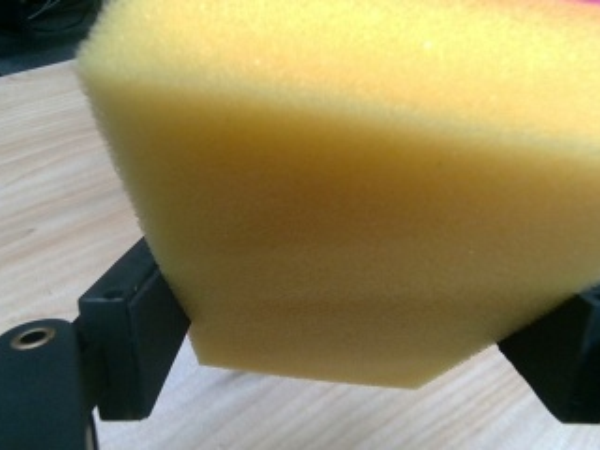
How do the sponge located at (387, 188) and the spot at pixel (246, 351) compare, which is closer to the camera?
sponge located at (387, 188)
